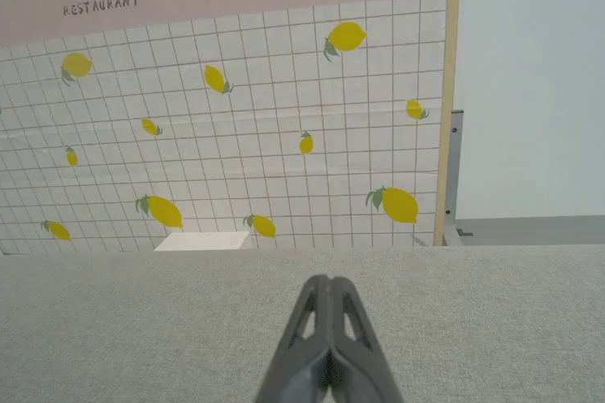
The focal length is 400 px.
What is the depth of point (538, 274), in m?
0.36
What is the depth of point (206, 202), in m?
0.99
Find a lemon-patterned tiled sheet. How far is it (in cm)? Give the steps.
Pixel: (240, 123)
Opposite edges: (175, 22), (191, 231)
Size in the image = sqrt((191 - 175)**2 + (231 - 22)**2) = 210 px
Real size ~ 47.3 cm
Distance = focal length * real size / size in the image = 400 * 47.3 / 210 = 90.1 cm
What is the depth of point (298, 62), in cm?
79.8
